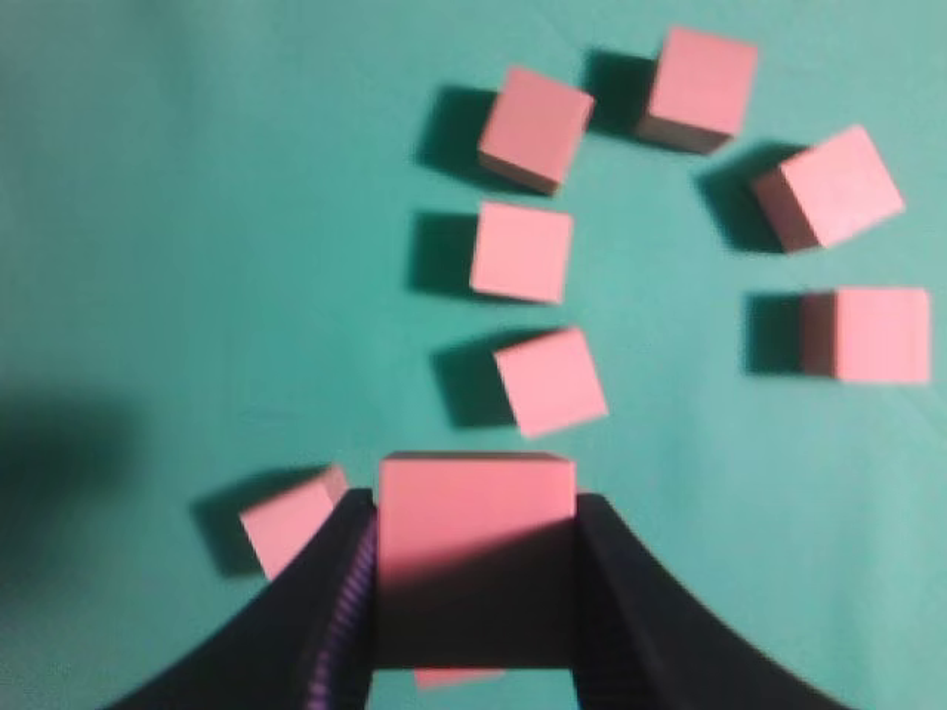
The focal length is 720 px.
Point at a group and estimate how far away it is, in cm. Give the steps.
Location: (521, 252)
Edges: (475, 246), (567, 260)
Span in the image = sqrt((567 - 475)**2 + (260 - 246)**2) = 93 px
Physical span ~ 3.1 cm
Depth = focal length * physical span / span in the image = 720 * 3.1 / 93 = 24.0 cm
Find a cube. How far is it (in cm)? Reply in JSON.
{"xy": [474, 559], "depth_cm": 10.9}
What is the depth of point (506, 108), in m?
0.246
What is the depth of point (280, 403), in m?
0.275
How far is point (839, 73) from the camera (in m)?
0.272
